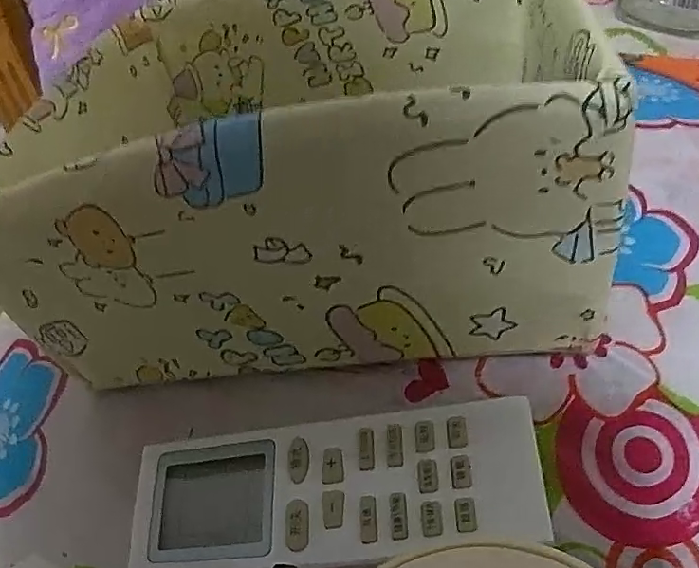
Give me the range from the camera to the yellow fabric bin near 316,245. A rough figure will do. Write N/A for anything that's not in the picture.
151 mm
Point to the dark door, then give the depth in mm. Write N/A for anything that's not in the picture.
N/A
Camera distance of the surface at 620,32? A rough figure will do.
363 mm
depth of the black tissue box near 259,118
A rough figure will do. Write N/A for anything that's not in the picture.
N/A
